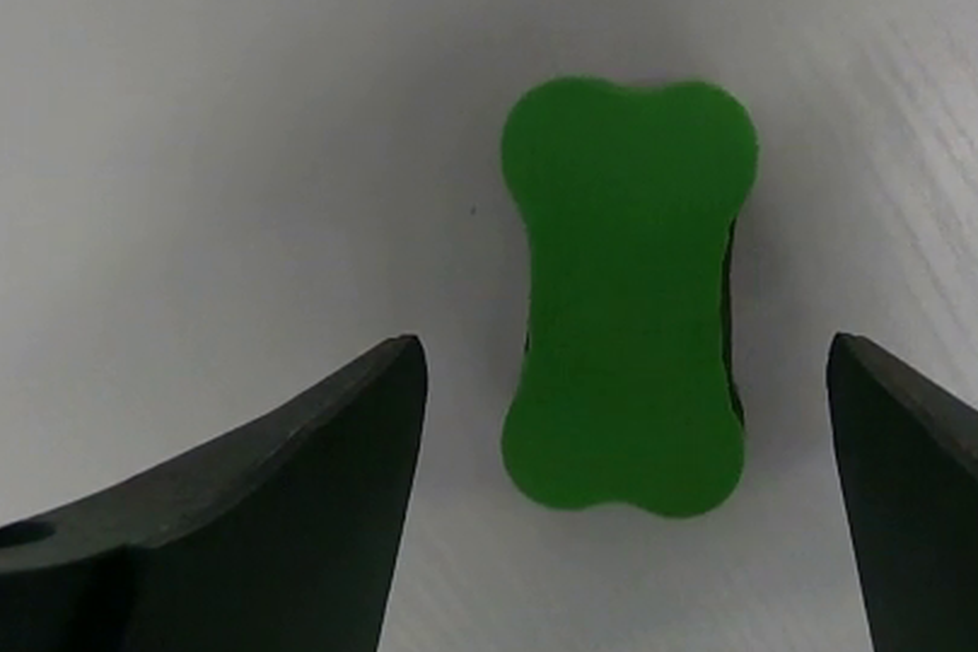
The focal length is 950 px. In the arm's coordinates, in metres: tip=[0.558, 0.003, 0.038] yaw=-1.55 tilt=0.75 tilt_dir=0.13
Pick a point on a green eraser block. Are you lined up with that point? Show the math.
Green eraser block: pixel (631, 179)
Where the gripper would land if lowered vertically: (625, 357)
Offset right in the image ≈ 0.001 m
Offset up in the image ≈ 0.029 m
Image right, in the arm's axes = (cos(yaw), sin(yaw)) = (cos(-1.55), sin(-1.55)) = (0.021, -1.000)
Image up, in the arm's axes = (-sin(yaw), cos(yaw)) = (1.000, 0.021)
Move = offset right × image right + offset up × image up = 0.001 × (0.021, -1.000) + 0.029 × (1.000, 0.021) = (0.029, 0.000) m
New position = tip + move = (0.558, 0.003) + (0.029, 0.000) = (0.587, 0.003) m
Length of the move = √(0.029² + 0.000²) = 0.029 m
Lined up (within 0.02 m)? 0.029 ≥ 0.02, so no
